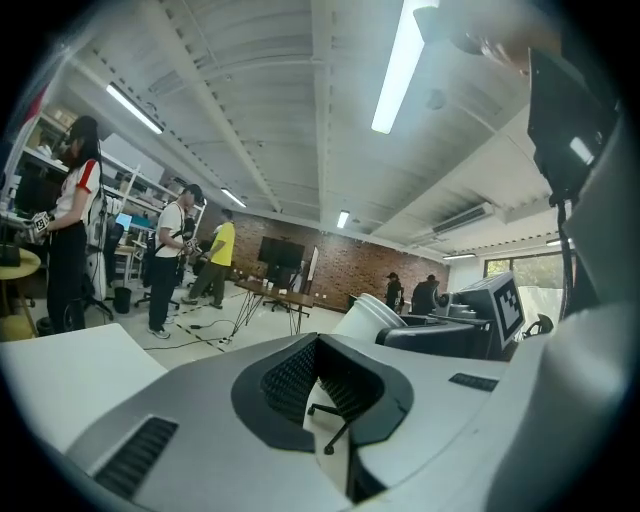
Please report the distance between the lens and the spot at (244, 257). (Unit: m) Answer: That's 4.808 m.
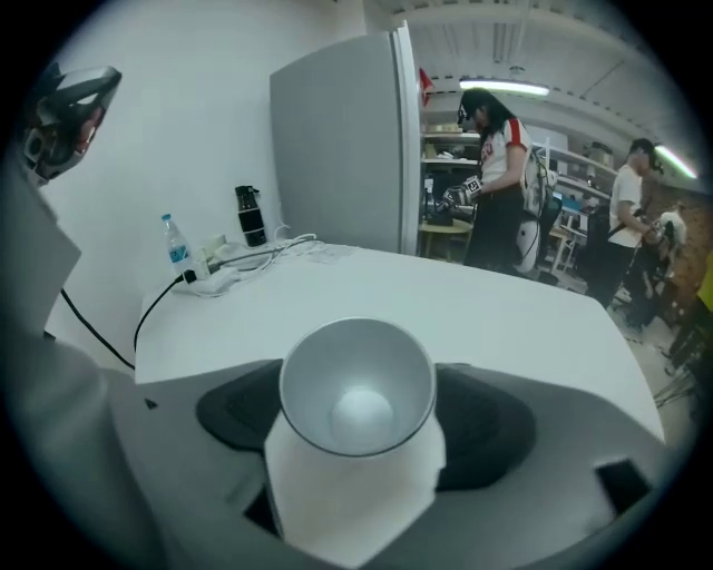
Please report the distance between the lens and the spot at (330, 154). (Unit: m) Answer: That's 0.490 m.
